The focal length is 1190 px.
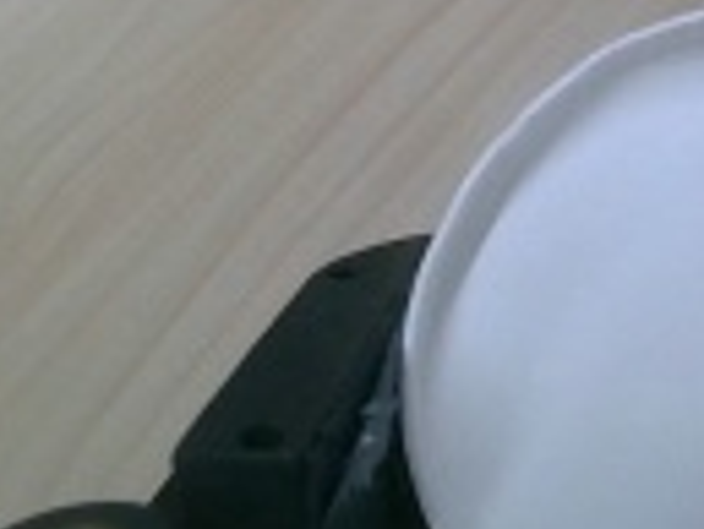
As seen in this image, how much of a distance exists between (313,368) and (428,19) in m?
0.246

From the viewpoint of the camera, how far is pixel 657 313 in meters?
0.080

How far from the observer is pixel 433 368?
0.085m

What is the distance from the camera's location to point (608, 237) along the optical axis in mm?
82

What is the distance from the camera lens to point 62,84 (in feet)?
1.074

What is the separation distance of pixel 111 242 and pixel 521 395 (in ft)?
0.772

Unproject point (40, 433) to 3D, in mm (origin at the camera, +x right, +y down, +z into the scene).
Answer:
(-67, 38, 292)

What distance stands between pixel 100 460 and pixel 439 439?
0.702 ft

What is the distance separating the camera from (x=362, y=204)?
0.300 m

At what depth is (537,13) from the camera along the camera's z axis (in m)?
0.313

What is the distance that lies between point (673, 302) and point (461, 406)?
0.017m

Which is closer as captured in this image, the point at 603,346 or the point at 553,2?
the point at 603,346

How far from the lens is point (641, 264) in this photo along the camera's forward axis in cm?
8.1

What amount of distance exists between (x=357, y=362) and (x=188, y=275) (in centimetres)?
22.0

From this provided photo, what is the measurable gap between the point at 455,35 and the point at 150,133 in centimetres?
8.1

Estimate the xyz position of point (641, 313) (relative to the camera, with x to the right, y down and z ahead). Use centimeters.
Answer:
(2.0, 0.3, 8.0)

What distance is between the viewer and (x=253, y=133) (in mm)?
313

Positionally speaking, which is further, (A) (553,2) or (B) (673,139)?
(A) (553,2)

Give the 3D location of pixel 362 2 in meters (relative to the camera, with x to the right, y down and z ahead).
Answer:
(0.004, -0.070, 0.322)

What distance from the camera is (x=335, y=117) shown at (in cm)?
31.1
